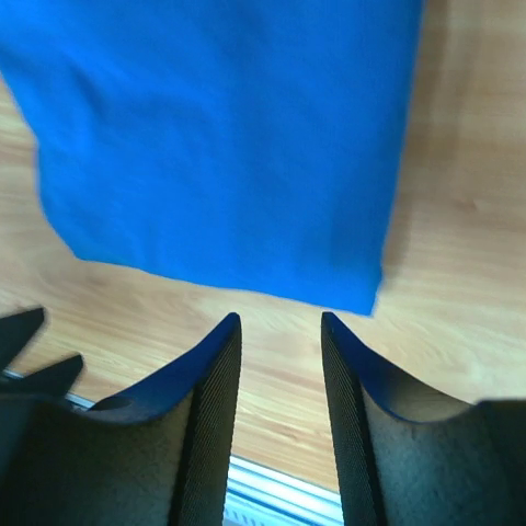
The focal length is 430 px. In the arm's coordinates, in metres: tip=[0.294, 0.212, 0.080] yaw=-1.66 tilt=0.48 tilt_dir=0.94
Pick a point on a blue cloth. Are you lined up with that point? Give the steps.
Blue cloth: pixel (219, 137)
Spot straight below the gripper: (314, 269)
Gap right in the picture ≈ -0.039 m
Gap up in the picture ≈ 0.049 m
Picture right, in the arm's axes = (cos(yaw), sin(yaw)) = (cos(-1.66), sin(-1.66)) = (-0.089, -0.996)
Picture up, in the arm's axes = (-sin(yaw), cos(yaw)) = (0.996, -0.089)
Move = gap right × picture right + gap up × picture up = -0.039 × (-0.089, -0.996) + 0.049 × (0.996, -0.089) = (0.052, 0.034) m
Goal = tip + move = (0.294, 0.212) + (0.052, 0.034) = (0.346, 0.246) m
Length of the move = √(0.052² + 0.034²) = 0.062 m
Lined up (within 0.02 m)? 0.062 ≥ 0.02, so no
